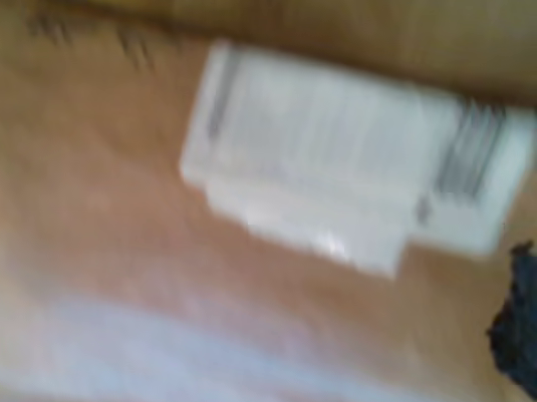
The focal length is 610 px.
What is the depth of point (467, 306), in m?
0.151
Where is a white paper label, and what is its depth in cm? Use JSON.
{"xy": [346, 159], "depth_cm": 14.5}
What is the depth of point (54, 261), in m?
0.178
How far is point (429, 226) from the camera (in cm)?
14.5
